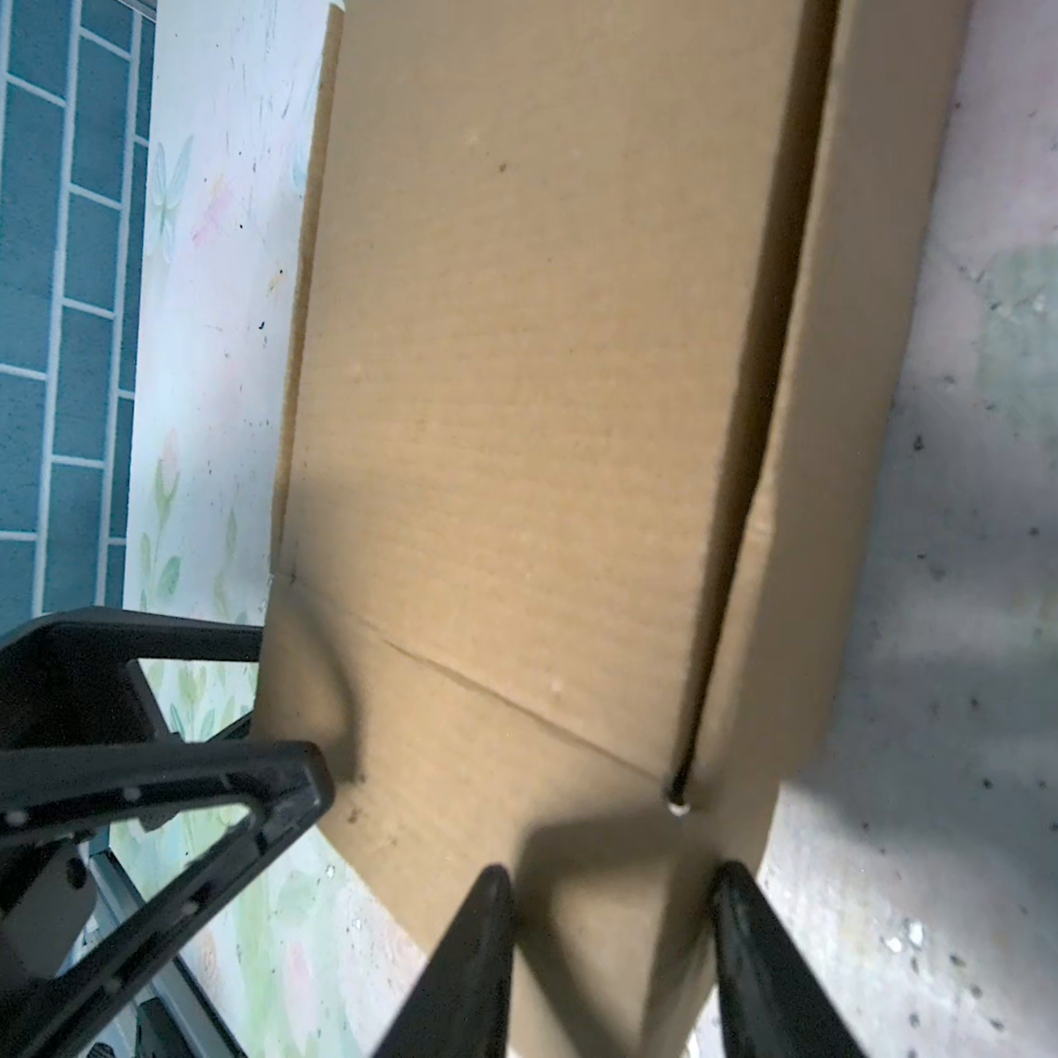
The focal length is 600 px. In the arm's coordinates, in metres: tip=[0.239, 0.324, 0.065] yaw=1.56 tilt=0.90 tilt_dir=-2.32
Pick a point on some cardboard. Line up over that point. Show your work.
Cardboard: at (615, 251)
Where the gripper would land: (597, 896)
Error right in the picture ≈ 0.010 m
Error up in the picture ≈ 0.093 m
Picture right, in the arm's axes = (cos(yaw), sin(yaw)) = (cos(1.56), sin(1.56)) = (0.011, 1.000)
Picture up, in the arm's axes = (-sin(yaw), cos(yaw)) = (-1.000, 0.011)
Move = error right · picture right + error up · picture up = 0.010 · (0.011, 1.000) + 0.093 · (-1.000, 0.011) = (-0.093, 0.011) m
New position = tip + move = (0.239, 0.324) + (-0.093, 0.011) = (0.146, 0.335) m
Distance to move = √((-0.093)² + 0.011²) = 0.094 m
Already lined up (within 0.02 m)? 0.094 ≥ 0.02, so no
